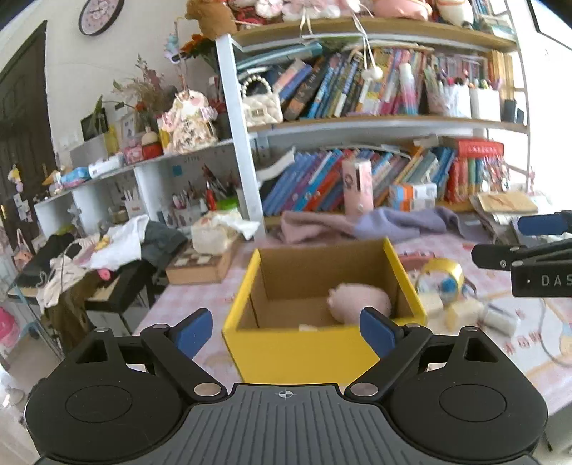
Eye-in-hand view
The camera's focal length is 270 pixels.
Input: How much extra distance from the camera does the surface at column 80, row 163 have compared with the surface at column 409, row 118?
Output: Approximately 33.0 cm
Input: Is the surface at column 133, row 57 farther from the camera than the surface at column 311, row 53, or is it the other way around?
Output: The surface at column 133, row 57
Input: Farther one, the surface at column 174, row 296 or the surface at column 171, row 186?
Output: The surface at column 171, row 186
Input: What's the distance from my viewpoint to the surface at column 312, row 195?
Output: Approximately 79.1 cm
Input: Give the 3D distance separating the surface at column 409, row 118 and the surface at column 171, row 186.
Output: Approximately 88.9 cm
